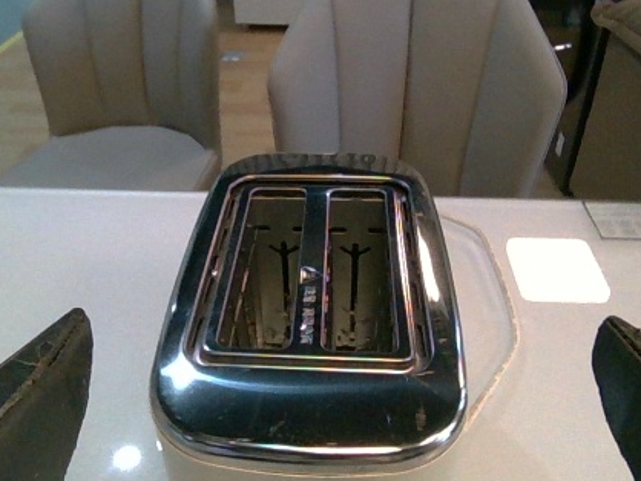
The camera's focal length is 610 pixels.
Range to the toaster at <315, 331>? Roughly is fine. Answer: about 31 cm
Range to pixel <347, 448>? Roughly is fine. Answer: about 27 cm
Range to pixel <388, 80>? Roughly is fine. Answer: about 107 cm
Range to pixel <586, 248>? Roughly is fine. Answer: about 68 cm
